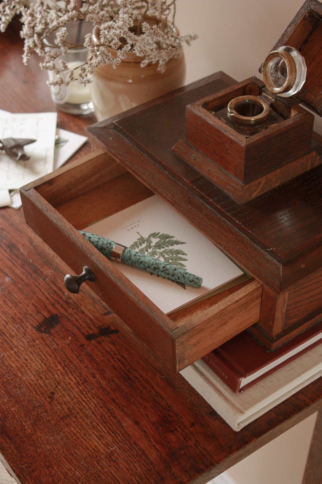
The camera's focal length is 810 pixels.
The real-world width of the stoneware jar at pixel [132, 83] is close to 109 millimetres.
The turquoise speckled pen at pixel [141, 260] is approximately 14 millimetres in width.
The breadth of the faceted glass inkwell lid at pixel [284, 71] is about 47 millimetres.
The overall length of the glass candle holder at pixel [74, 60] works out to 119 millimetres.
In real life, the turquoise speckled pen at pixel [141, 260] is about 125 millimetres long.
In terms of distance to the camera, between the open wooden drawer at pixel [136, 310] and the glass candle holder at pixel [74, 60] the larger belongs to the glass candle holder.
